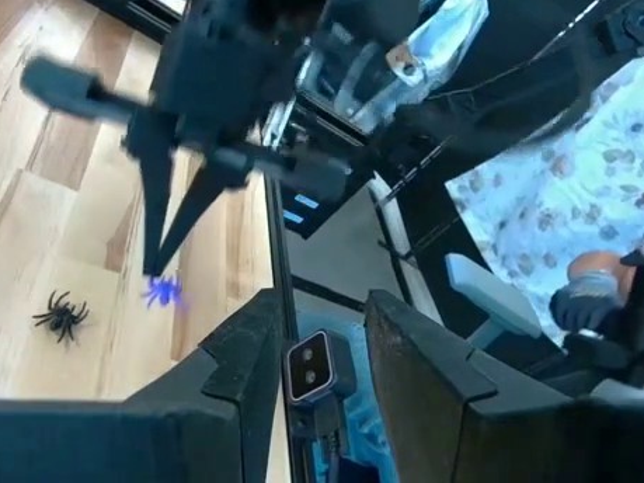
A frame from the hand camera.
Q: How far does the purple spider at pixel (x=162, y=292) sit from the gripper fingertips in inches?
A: I'd put it at 9.9in.
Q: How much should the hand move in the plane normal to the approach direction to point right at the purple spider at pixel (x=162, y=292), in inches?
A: It's 4.1in left and 4.0in down in the gripper's frame.
